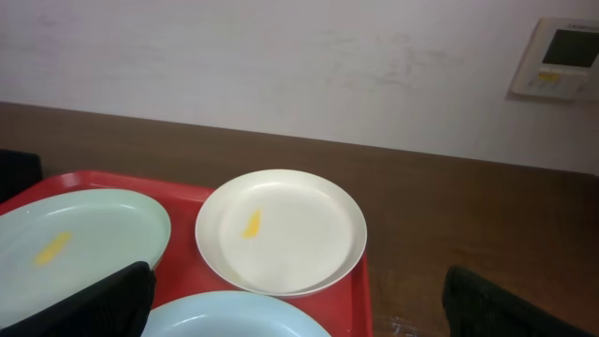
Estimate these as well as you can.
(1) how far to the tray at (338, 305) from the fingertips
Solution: Close to 21.4 cm.
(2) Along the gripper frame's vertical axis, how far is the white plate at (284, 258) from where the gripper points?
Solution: Move 15.1 cm down.
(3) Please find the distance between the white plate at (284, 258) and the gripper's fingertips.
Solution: Looks like 23.7 cm.
